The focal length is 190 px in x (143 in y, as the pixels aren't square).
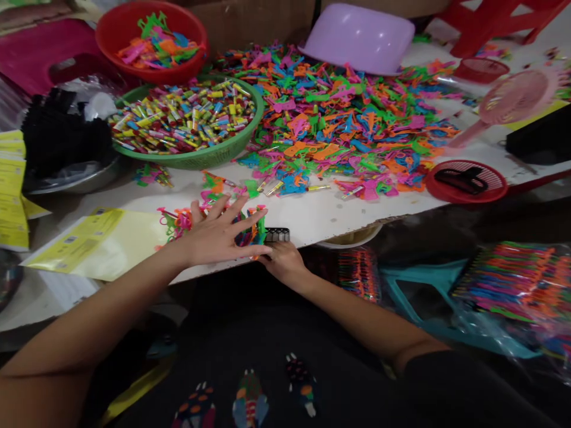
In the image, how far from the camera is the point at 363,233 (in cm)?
68.5

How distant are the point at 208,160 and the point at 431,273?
30.25 inches

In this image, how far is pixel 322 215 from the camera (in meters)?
0.446

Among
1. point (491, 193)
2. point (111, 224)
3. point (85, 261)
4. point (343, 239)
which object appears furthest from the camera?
point (343, 239)

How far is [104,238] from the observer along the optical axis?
0.386m

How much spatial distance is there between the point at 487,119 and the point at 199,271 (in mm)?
707

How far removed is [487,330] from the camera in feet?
1.728

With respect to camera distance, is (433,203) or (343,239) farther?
(343,239)

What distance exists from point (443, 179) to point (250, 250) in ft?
1.651

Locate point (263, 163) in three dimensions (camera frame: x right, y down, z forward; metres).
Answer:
(-0.058, -0.175, 0.487)

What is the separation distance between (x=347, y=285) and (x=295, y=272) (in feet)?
1.440

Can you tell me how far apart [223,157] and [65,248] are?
429 mm

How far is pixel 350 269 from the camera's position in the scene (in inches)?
27.24

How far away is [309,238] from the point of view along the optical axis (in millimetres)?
418

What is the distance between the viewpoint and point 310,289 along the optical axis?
0.315 metres

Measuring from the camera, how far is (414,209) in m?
0.458

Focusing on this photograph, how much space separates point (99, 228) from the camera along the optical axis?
1.318 feet

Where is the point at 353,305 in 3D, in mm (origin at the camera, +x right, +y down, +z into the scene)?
(103, 186, 303)

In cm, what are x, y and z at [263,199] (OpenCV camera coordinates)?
(-5.7, -4.9, 45.4)

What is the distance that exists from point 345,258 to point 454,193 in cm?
39.7

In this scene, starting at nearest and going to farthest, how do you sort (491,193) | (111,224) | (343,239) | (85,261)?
(85,261)
(111,224)
(491,193)
(343,239)

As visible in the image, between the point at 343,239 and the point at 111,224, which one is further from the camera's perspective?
the point at 343,239
